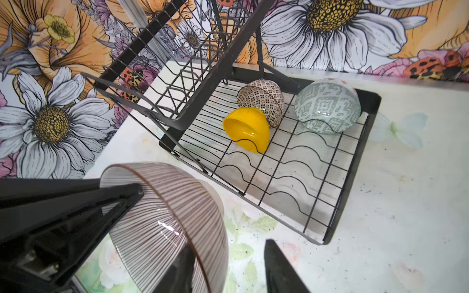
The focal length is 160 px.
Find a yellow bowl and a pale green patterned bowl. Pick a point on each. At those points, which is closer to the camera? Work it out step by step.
Yellow bowl: pixel (241, 120), depth: about 31.5 cm
Pale green patterned bowl: pixel (326, 102), depth: about 36.1 cm
Depths: 31.5 < 36.1
Answer: yellow bowl
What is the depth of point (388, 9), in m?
0.315
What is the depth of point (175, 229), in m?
0.161
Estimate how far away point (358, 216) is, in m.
0.298
